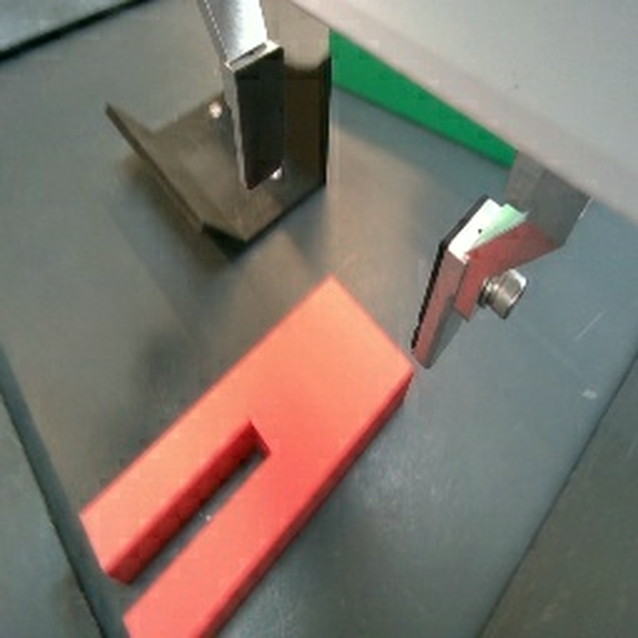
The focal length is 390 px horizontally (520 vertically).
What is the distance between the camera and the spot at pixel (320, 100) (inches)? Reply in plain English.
From where the picture was taken, the spot at pixel (320, 100) is about 9.9 inches away.

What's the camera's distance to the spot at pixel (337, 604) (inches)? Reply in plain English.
The camera is separated from the spot at pixel (337, 604) by 6.9 inches.

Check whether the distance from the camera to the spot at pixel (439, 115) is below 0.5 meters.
Yes

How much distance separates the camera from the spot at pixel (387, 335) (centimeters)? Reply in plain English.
Measured from the camera, the spot at pixel (387, 335) is 23.9 centimeters away.

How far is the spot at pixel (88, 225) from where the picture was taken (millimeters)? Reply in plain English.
The range from the camera to the spot at pixel (88, 225) is 273 millimeters.

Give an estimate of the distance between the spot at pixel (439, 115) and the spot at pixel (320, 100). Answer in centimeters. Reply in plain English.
The real-world distance between the spot at pixel (439, 115) and the spot at pixel (320, 100) is approximately 12.0 centimeters.

